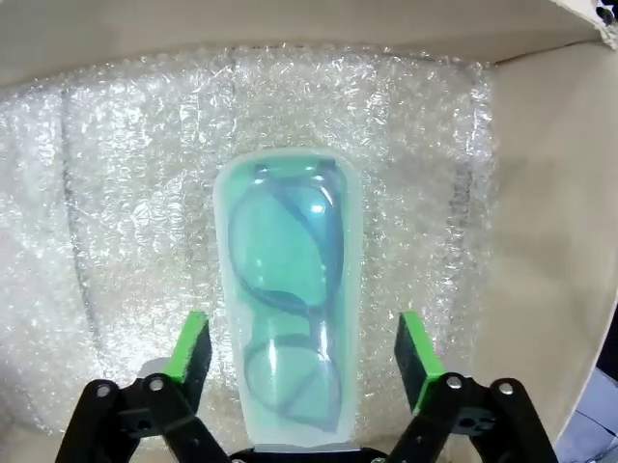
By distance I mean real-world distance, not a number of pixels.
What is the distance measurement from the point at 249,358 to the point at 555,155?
0.552 ft

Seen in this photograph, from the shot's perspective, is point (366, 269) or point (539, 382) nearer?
point (539, 382)

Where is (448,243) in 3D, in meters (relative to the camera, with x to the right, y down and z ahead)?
(0.073, 0.003, 0.175)

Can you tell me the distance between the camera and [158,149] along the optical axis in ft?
0.497

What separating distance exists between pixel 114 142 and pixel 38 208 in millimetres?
62

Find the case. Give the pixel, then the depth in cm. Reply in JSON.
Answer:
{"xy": [288, 241], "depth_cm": 14.7}

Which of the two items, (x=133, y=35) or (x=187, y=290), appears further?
(x=187, y=290)

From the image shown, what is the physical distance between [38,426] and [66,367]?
3.45 inches

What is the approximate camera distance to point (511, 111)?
0.462 feet

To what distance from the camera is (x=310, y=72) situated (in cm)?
14.8

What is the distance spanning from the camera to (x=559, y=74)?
0.347 ft

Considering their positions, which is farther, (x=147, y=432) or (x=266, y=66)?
(x=266, y=66)

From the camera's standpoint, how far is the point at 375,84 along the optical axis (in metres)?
0.152

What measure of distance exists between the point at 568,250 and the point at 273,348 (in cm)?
13.9

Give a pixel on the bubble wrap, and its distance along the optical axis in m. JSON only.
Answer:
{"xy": [126, 193], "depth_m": 0.155}

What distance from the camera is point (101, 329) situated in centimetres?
17.2

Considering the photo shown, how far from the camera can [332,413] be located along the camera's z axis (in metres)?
0.163

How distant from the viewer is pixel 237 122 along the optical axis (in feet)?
0.500

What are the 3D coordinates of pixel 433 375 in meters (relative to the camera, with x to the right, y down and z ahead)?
(0.039, 0.043, 0.099)
